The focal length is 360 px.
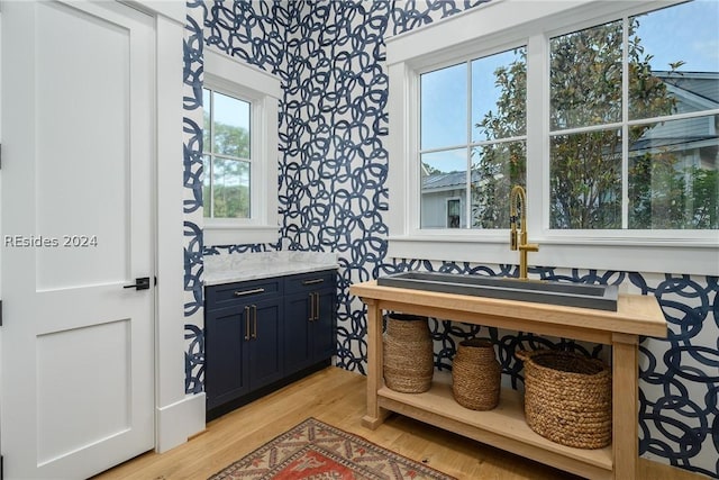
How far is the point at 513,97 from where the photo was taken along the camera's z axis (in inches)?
88.4

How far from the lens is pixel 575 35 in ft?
6.70

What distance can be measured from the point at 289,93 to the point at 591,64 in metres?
2.30

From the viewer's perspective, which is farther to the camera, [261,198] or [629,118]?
[261,198]

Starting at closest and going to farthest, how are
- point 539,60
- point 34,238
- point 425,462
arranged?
point 34,238
point 425,462
point 539,60

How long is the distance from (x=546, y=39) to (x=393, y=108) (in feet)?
3.31

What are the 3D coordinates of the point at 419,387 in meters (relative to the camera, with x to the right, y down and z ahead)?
(0.35, 0.85, 2.06)

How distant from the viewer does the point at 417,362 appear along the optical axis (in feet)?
6.79

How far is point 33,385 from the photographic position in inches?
58.5

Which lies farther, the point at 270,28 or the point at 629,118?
the point at 270,28

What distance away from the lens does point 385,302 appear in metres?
2.07

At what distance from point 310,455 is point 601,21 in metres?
2.77

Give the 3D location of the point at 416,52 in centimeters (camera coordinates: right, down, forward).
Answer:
(39, -129, 247)

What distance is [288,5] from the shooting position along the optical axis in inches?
127

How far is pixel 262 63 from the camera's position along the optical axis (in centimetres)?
302

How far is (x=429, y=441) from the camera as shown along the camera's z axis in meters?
1.96

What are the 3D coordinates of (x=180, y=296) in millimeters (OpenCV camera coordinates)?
(-972, 305, 1947)

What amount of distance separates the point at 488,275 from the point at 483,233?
285 mm

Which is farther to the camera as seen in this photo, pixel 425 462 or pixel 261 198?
pixel 261 198

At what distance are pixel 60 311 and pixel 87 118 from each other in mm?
874

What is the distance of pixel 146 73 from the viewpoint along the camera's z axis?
1.83 m

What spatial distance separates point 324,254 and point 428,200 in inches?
39.4

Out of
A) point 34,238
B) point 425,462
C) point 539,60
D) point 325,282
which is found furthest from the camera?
point 325,282
